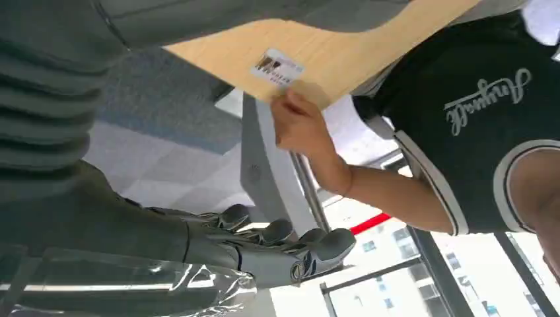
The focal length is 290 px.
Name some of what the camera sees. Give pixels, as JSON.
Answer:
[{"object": "light wooden table", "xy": [356, 45]}, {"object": "small white card", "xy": [272, 67]}, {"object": "grey sensor stand", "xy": [263, 166]}]

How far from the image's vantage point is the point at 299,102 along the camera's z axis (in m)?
0.49

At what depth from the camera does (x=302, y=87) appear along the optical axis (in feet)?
1.61
